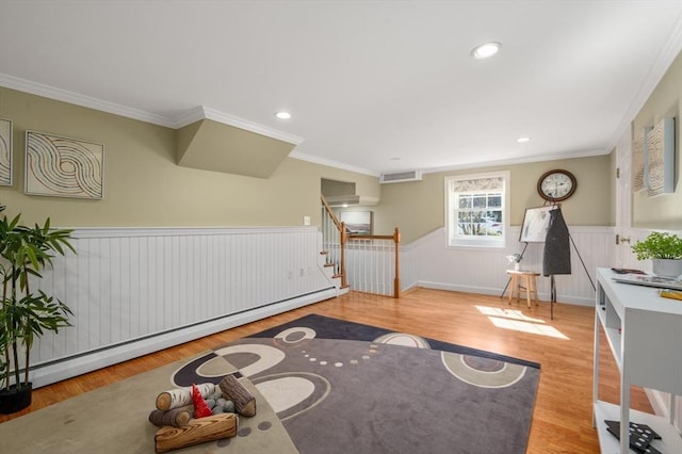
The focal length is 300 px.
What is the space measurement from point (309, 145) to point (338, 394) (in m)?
3.12

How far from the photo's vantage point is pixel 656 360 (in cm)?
99

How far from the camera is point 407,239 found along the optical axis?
6.23 meters

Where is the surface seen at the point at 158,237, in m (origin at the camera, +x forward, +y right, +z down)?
(2.99, -1.81, 0.10)

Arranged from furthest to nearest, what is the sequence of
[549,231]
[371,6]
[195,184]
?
[549,231] → [195,184] → [371,6]

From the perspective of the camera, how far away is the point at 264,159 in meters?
3.73

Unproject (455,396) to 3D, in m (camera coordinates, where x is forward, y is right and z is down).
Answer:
(2.10, 0.80, 1.18)

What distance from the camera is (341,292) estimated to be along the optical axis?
5.20 metres

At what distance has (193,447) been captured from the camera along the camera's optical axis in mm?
1653

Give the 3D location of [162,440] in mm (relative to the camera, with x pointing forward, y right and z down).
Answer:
(1595, -944, 1130)

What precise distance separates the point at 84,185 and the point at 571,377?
4278 mm

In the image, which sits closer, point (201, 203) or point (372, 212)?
point (201, 203)

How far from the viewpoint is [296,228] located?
4.48 meters

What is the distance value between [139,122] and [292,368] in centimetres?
270

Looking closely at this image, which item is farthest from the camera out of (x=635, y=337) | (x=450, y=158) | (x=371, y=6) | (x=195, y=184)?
(x=450, y=158)

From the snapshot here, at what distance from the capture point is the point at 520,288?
4.75 meters

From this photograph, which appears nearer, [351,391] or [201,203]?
[351,391]

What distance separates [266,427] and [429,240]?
4.70 metres

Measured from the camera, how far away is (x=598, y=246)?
443cm

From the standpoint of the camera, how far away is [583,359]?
270 cm

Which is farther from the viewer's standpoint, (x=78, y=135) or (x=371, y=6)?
(x=78, y=135)

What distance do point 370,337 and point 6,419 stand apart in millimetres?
2765

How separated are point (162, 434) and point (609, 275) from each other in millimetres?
2549
